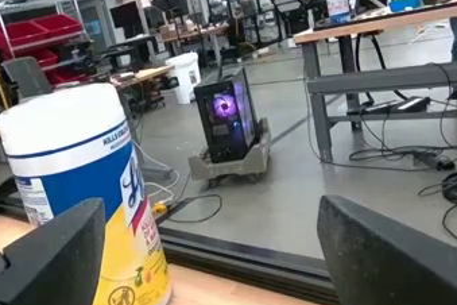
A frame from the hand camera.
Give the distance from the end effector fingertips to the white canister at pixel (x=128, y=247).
28.6 cm
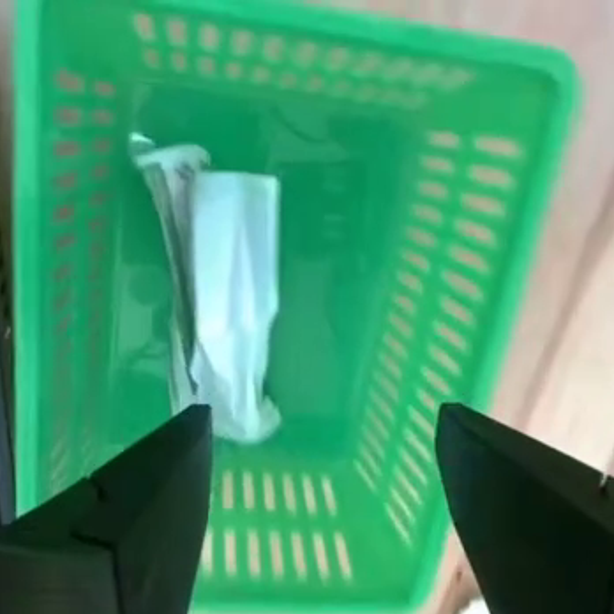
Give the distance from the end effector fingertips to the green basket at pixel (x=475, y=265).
6.2 cm
